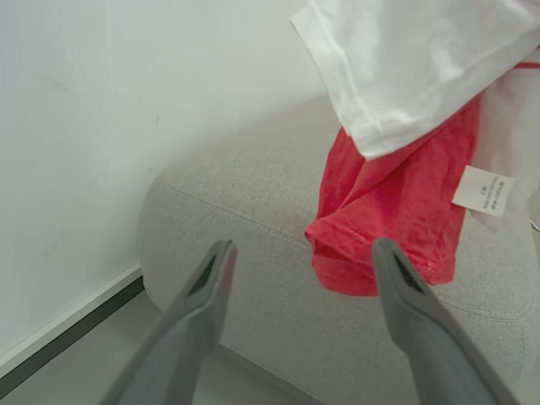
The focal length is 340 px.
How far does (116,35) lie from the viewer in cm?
51.1

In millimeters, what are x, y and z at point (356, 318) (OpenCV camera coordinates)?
(96, 129, 361)

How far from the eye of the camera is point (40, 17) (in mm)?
420

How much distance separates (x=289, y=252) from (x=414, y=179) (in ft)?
0.68

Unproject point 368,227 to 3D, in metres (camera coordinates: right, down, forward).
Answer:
(0.067, 0.017, 0.224)

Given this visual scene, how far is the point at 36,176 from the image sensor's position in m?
0.47

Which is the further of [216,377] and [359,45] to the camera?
[216,377]

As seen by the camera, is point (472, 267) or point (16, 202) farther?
point (16, 202)

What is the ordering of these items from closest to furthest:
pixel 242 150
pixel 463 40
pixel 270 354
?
1. pixel 463 40
2. pixel 270 354
3. pixel 242 150

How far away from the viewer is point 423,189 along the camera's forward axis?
0.21 metres

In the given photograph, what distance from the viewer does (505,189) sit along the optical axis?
20.2 cm

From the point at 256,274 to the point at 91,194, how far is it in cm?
32.0

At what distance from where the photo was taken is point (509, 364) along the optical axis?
31.9cm

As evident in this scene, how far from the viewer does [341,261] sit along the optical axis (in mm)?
236

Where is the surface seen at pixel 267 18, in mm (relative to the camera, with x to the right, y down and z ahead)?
(-5, -422, 798)

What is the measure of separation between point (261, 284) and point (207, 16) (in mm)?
511

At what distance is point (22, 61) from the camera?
419 mm

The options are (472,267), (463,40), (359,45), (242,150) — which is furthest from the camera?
(242,150)

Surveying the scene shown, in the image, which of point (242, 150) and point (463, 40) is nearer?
point (463, 40)

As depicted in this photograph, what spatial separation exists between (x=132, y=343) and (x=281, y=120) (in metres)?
0.50

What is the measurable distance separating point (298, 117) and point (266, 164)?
238 mm

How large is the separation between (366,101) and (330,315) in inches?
10.15

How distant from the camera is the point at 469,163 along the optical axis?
21.2 cm
